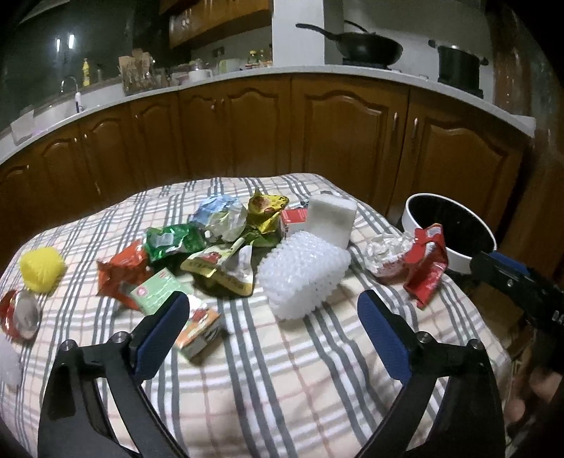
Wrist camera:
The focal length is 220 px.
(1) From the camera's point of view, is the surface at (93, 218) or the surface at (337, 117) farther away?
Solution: It would be the surface at (337, 117).
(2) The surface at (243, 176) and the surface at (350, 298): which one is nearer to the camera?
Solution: The surface at (350, 298) is closer to the camera.
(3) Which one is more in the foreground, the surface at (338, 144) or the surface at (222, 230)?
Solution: The surface at (222, 230), it seems.
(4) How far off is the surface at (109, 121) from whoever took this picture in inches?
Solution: Depth: 35.0 inches.
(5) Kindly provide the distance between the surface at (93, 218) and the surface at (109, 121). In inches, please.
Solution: That's roughly 39.7 inches.
